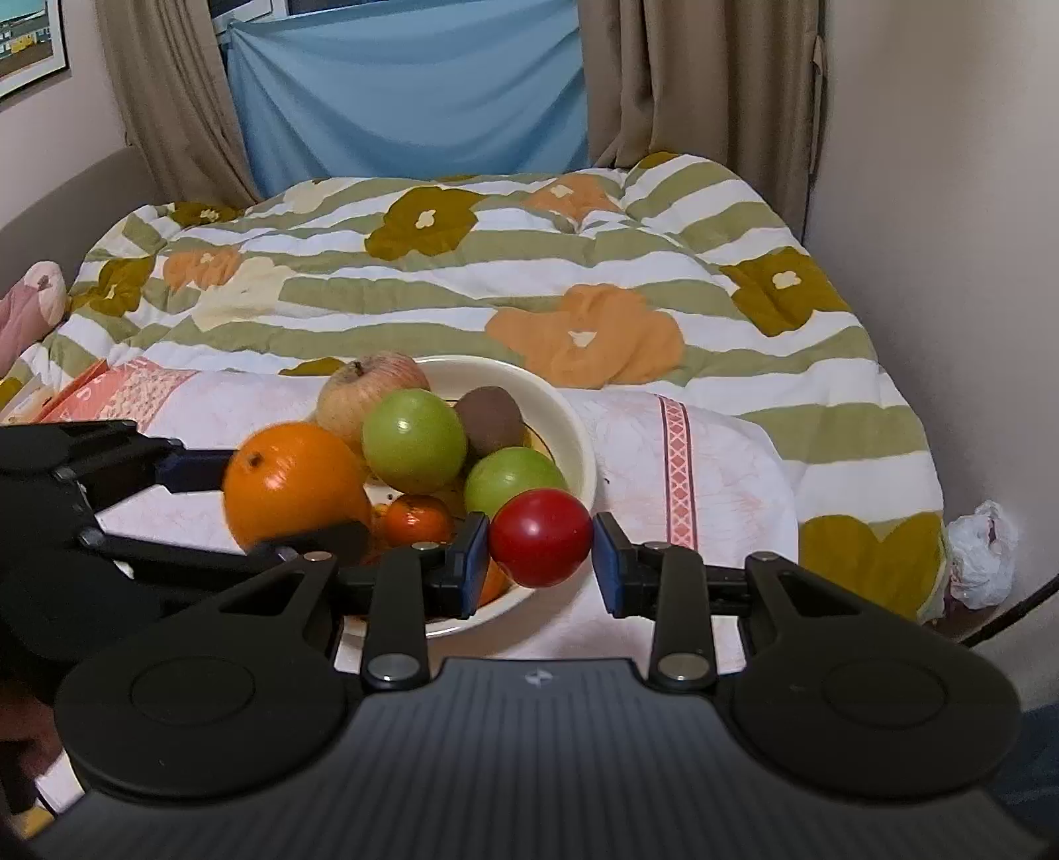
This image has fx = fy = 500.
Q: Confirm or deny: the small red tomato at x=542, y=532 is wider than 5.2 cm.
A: no
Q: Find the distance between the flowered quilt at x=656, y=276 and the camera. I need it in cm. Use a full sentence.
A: The camera sees the flowered quilt at x=656, y=276 at a depth of 73.4 cm.
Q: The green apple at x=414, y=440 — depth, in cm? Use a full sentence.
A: The green apple at x=414, y=440 appears at a camera distance of 23.1 cm.
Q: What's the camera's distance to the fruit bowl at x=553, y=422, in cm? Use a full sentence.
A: The distance from the camera to the fruit bowl at x=553, y=422 is 30.0 cm.
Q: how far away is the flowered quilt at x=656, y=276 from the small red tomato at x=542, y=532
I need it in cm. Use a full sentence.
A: The straight-line distance between the small red tomato at x=542, y=532 and the flowered quilt at x=656, y=276 is 67.5 cm.
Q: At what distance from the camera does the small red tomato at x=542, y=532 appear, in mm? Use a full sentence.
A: The small red tomato at x=542, y=532 lies at roughly 130 mm from the camera.
